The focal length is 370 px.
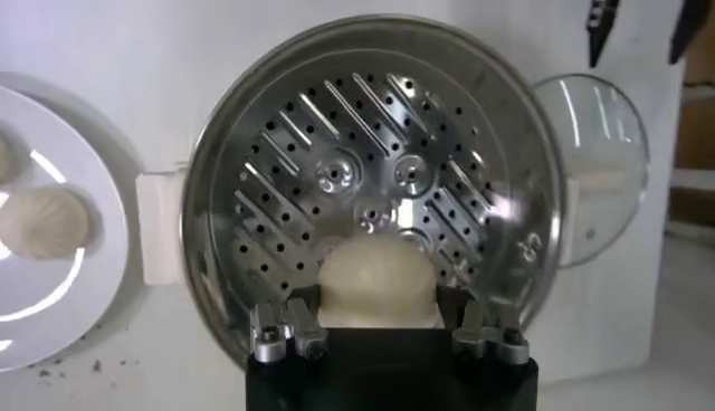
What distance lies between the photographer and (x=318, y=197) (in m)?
0.324

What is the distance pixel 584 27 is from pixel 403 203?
41.3 centimetres

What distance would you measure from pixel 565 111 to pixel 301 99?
1.357 ft

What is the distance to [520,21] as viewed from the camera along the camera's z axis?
49.3cm

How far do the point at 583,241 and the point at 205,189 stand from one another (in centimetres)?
55.7

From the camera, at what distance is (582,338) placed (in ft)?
1.994

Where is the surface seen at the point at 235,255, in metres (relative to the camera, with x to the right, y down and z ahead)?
(-0.107, 0.041, 0.309)

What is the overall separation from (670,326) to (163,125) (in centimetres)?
102.2

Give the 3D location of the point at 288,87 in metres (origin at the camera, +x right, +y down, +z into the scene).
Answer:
(-0.058, -0.096, 0.293)

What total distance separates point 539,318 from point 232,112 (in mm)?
554

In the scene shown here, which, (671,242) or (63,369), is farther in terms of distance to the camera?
(671,242)

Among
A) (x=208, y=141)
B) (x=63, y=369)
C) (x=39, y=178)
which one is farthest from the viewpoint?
(x=63, y=369)

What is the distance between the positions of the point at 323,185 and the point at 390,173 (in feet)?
0.201

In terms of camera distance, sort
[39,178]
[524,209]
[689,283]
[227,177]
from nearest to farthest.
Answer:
[227,177] < [524,209] < [39,178] < [689,283]

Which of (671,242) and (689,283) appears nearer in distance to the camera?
(689,283)

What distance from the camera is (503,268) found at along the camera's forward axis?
0.349 meters

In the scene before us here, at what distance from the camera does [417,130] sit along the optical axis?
13.12 inches

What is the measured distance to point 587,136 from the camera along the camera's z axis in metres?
0.540

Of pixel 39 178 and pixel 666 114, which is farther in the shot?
pixel 666 114

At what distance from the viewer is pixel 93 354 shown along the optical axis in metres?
0.445

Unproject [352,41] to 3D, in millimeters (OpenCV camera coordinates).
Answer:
(-7, -125, 276)

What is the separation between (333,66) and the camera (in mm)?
299

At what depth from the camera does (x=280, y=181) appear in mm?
314
